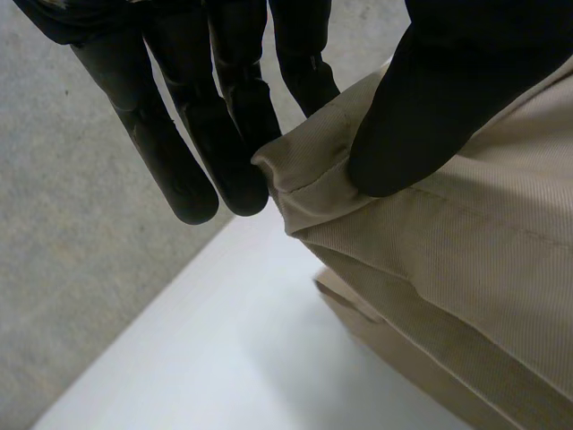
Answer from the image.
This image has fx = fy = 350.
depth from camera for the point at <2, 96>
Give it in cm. 51.4 centimeters
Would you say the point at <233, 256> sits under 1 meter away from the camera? Yes
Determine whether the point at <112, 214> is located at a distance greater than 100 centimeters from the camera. No
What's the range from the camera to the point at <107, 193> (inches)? 23.1 inches
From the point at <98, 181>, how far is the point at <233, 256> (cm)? 25.7 centimeters
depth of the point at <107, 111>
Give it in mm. 573 millimeters
